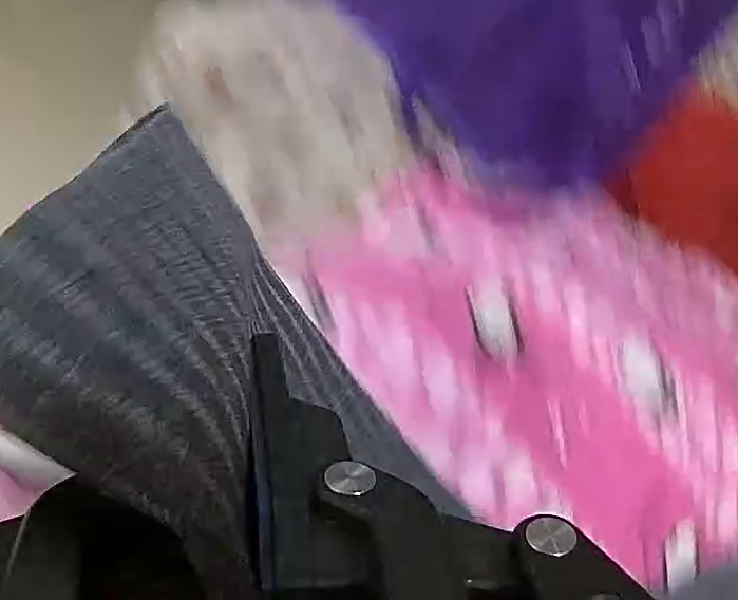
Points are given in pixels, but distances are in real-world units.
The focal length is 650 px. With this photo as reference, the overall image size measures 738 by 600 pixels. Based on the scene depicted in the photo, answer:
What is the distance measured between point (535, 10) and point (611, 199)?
1.307 feet

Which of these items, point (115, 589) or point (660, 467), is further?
point (660, 467)

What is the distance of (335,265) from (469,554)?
29.0 centimetres

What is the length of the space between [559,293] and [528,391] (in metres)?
0.080

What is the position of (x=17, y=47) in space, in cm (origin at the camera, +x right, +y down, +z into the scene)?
(-70.0, -50.5, 110.4)

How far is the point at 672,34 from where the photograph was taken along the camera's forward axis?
0.503 meters

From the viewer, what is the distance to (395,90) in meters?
0.544

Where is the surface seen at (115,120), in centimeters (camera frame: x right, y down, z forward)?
(-48.9, -34.6, 116.7)

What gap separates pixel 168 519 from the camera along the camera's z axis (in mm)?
79

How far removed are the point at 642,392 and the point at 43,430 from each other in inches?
14.11

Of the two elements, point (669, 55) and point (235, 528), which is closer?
point (235, 528)

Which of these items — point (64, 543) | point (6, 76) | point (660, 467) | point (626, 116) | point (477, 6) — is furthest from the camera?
point (6, 76)

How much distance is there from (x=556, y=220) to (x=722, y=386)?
0.190 m

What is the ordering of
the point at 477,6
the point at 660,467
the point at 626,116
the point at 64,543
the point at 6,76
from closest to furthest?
the point at 64,543 < the point at 660,467 < the point at 477,6 < the point at 626,116 < the point at 6,76

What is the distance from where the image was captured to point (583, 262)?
465 mm

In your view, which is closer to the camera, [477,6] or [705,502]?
[705,502]

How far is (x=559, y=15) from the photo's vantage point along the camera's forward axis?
0.458 m

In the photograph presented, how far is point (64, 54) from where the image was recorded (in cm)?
117.9

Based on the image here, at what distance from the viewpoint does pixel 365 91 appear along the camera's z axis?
1.768 ft

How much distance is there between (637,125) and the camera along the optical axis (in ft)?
1.874

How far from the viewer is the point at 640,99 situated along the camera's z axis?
54.4 cm

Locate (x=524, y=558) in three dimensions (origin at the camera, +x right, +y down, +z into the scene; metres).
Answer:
(0.020, 0.032, 0.076)

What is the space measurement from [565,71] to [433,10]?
12.2 centimetres
